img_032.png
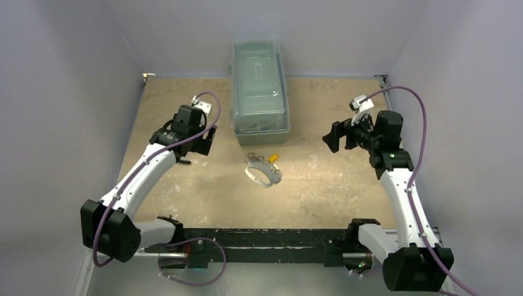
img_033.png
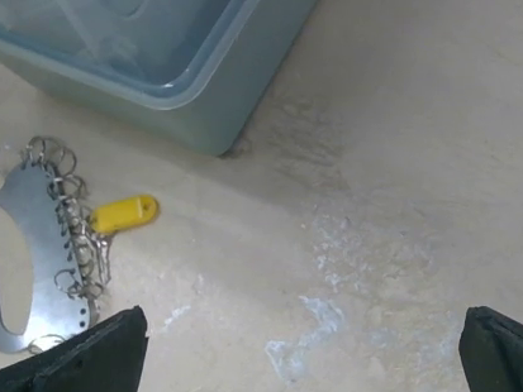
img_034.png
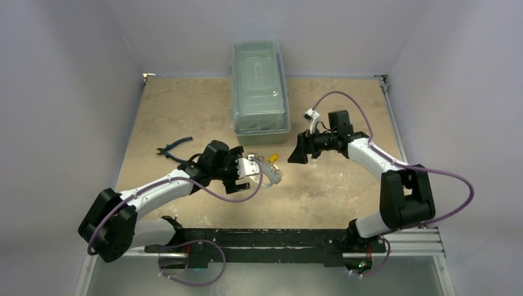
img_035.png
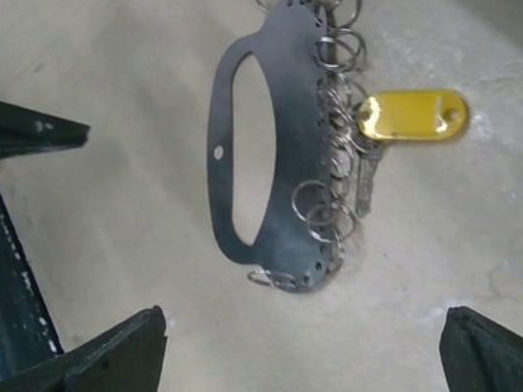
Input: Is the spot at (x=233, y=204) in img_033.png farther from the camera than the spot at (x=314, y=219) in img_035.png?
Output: Yes.
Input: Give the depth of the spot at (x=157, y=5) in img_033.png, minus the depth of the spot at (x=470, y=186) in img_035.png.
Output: 6.6cm.
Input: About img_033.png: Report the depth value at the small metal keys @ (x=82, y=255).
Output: About 40.7cm.
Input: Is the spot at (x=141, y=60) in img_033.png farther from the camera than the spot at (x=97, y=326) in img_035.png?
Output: No.
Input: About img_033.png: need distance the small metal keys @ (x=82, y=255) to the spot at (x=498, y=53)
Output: About 34.0cm.
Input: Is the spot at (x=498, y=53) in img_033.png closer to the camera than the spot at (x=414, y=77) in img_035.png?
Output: No.
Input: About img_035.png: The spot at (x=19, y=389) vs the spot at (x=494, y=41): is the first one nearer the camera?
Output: Yes.
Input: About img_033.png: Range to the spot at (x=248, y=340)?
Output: About 36.2cm.
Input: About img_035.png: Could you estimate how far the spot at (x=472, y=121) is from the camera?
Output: About 22.5cm.
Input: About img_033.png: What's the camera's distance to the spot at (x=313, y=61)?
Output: About 42.6cm.
